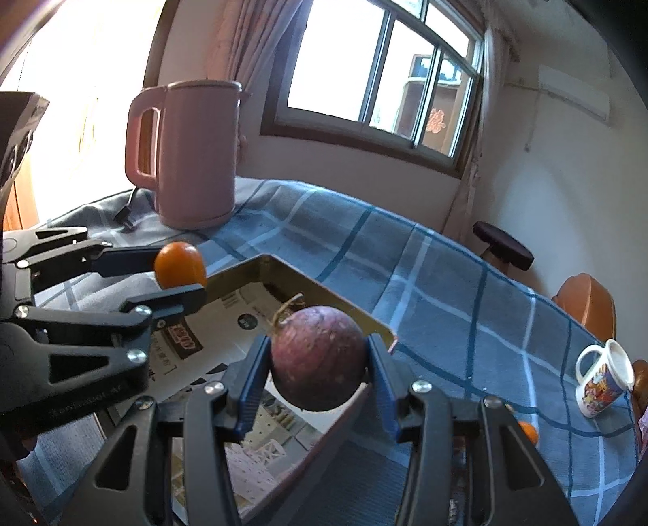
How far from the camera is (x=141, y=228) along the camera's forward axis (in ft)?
1.030

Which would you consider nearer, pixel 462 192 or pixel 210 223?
pixel 210 223

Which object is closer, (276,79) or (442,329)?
(442,329)

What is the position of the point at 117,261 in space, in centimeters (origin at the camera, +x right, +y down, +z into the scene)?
(-12.0, -1.0, 11.4)

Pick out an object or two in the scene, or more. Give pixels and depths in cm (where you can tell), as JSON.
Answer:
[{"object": "printed white mug", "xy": [604, 382]}, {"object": "round purple passion fruit", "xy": [318, 358], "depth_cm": 9.4}, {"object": "orange fruit", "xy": [179, 265], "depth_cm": 13.0}]

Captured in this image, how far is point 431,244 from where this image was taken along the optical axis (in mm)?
340

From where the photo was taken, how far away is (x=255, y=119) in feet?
2.976

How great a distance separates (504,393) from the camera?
0.194 m

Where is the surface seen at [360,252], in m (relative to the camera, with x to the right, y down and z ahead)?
(0.061, -0.034, 0.340)

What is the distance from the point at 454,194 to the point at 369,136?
1.208 m

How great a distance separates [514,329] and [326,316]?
0.329 m

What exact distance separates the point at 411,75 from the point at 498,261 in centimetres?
156.6

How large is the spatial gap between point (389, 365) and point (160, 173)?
0.390 metres

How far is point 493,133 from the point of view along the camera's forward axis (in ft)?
5.418

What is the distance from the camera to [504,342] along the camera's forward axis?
0.846 feet

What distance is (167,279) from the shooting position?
0.128 metres

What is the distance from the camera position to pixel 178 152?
28.2 centimetres

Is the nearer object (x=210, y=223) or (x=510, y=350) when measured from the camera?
(x=510, y=350)
